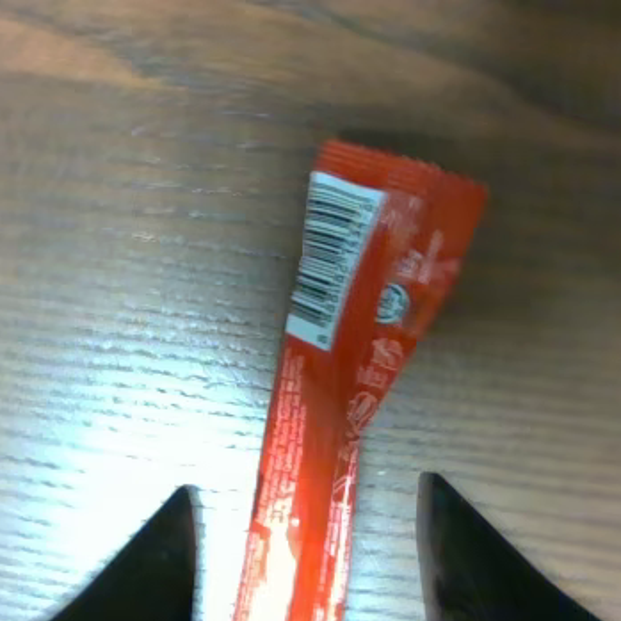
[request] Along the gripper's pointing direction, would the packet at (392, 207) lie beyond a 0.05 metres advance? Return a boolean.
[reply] False
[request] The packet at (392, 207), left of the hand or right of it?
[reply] right
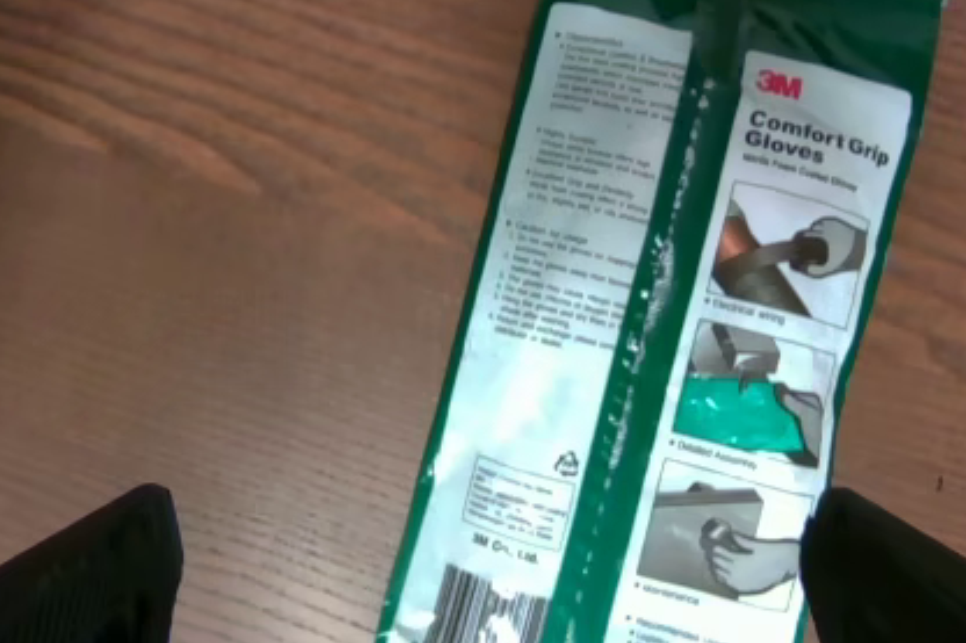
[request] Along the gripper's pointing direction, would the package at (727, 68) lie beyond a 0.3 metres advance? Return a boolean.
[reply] False
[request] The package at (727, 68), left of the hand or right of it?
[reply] right
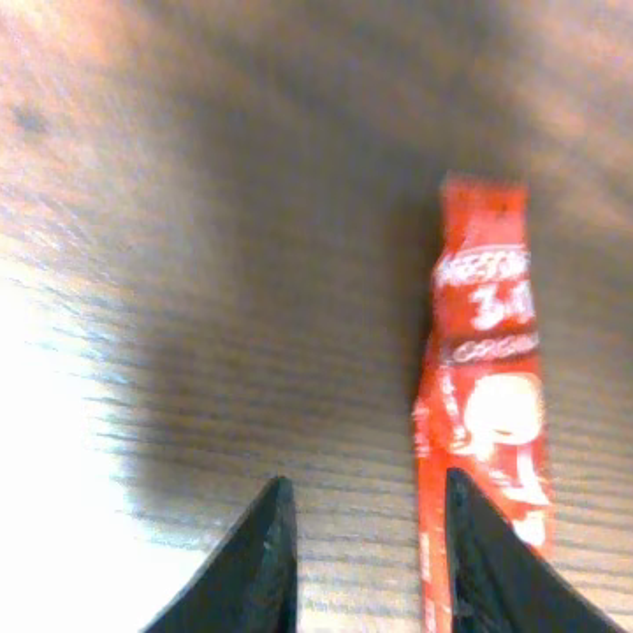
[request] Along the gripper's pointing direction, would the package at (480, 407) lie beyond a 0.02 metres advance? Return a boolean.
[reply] True
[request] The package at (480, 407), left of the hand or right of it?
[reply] right
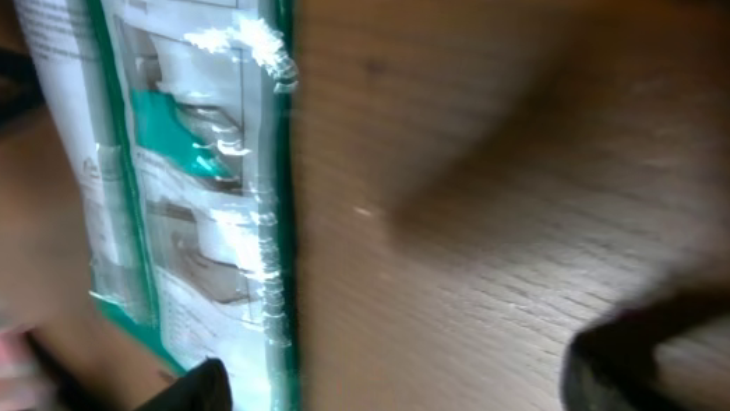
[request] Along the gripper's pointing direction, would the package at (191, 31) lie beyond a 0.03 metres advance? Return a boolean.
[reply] True
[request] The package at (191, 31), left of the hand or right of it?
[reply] left
